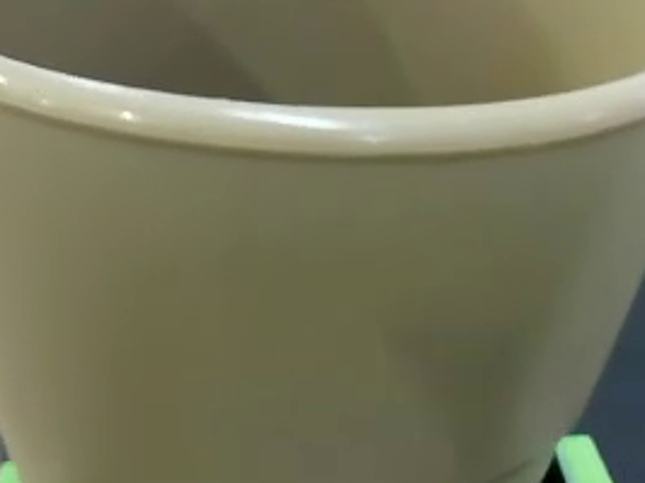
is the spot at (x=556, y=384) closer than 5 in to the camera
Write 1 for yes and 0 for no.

1

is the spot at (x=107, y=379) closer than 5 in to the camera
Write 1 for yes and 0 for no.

1

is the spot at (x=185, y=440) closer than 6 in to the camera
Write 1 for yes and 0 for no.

1

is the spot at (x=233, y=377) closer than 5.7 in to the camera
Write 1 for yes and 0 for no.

1

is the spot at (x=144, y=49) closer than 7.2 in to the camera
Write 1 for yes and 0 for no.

1

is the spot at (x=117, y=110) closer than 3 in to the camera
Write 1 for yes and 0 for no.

1

